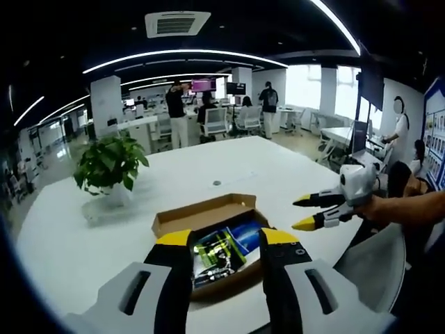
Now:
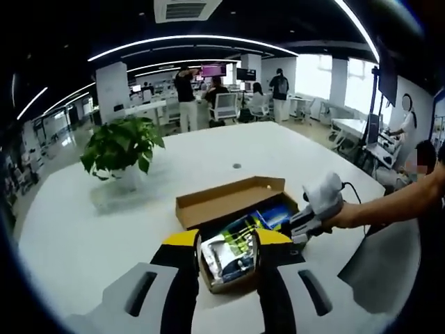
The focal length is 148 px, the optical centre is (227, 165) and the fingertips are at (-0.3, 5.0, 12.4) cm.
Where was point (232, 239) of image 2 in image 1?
[204, 252]
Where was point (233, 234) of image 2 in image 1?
[206, 247]
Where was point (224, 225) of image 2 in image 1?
[197, 239]
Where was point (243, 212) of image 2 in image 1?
[215, 227]
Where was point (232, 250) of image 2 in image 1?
[203, 261]
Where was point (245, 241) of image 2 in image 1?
[215, 253]
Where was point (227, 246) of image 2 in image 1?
[199, 258]
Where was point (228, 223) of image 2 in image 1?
[200, 238]
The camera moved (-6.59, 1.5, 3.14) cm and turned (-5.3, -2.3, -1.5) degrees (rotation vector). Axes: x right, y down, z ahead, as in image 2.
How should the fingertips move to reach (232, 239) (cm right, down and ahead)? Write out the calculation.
Match in image 1: (204, 252)
Lens distortion: too large to triangulate
Estimated depth: about 31.9 cm
Right of the camera: about 1.1 cm
Down from the camera: about 17.5 cm
From the fingertips = (right, down, depth) - fingertips = (1.1, 17.5, 31.9) - (-0.3, 5.0, 12.4) = (1.4, 12.5, 19.5) cm
Would the fingertips close on that exact spot? no
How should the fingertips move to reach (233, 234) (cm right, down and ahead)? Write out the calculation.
Match in image 1: (206, 247)
Lens distortion: too large to triangulate
Estimated depth: about 32.9 cm
Right of the camera: about 1.5 cm
Down from the camera: about 16.7 cm
From the fingertips = (right, down, depth) - fingertips = (1.5, 16.7, 32.9) - (-0.3, 5.0, 12.4) = (1.8, 11.7, 20.5) cm
Would the fingertips close on that exact spot? no
